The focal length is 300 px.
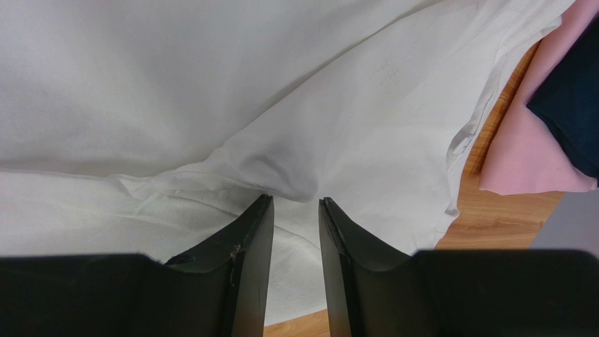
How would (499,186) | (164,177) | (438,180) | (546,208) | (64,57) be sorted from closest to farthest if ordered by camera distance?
1. (64,57)
2. (164,177)
3. (438,180)
4. (499,186)
5. (546,208)

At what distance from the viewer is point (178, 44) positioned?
0.360 ft

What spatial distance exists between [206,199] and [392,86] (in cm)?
10.8

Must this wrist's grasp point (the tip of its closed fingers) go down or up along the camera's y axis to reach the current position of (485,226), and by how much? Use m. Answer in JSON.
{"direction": "down", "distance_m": 0.046}

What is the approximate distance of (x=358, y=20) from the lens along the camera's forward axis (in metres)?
0.136

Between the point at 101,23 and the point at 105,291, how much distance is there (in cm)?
9.9

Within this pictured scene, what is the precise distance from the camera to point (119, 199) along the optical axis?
116mm

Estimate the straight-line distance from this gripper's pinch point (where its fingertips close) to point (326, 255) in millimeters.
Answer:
47

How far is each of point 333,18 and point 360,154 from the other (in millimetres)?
74

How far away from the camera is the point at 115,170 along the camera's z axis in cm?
11.6

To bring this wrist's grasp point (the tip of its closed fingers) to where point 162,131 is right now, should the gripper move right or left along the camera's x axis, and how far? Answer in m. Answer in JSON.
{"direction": "left", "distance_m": 0.052}

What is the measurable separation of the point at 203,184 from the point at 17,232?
0.218ft

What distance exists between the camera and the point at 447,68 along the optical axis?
169mm

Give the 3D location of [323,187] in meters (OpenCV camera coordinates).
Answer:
(0.016, 0.012, 0.171)

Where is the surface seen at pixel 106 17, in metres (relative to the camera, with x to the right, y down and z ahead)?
(-0.062, -0.049, 0.097)

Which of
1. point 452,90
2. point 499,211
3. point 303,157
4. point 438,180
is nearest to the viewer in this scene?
point 303,157

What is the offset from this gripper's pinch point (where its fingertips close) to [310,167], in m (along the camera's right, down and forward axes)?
(0.008, -0.017, 0.005)

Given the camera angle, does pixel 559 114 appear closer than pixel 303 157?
No

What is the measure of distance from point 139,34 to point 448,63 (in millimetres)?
152

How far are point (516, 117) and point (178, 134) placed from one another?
0.241 meters

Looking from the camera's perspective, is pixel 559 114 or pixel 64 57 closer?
pixel 64 57

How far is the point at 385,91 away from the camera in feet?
0.509

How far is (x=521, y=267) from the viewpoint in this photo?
1.31 inches

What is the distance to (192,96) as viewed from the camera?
120mm

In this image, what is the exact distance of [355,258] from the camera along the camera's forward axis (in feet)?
0.243

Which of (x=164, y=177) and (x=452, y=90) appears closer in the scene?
(x=164, y=177)

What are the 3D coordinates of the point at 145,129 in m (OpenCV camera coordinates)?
(-0.057, -0.015, 0.115)
